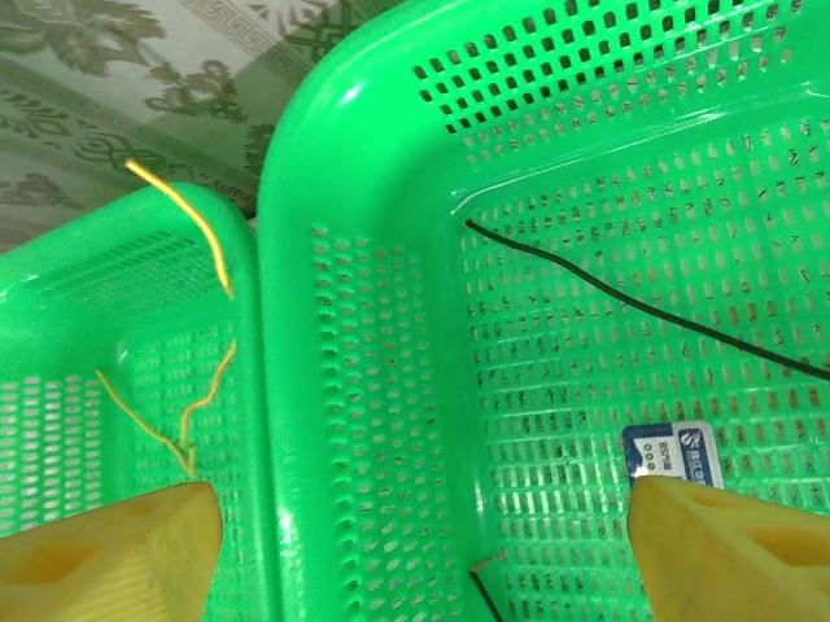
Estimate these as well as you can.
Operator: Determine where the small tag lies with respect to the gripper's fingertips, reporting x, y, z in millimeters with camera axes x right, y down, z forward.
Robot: (105, 22, 114)
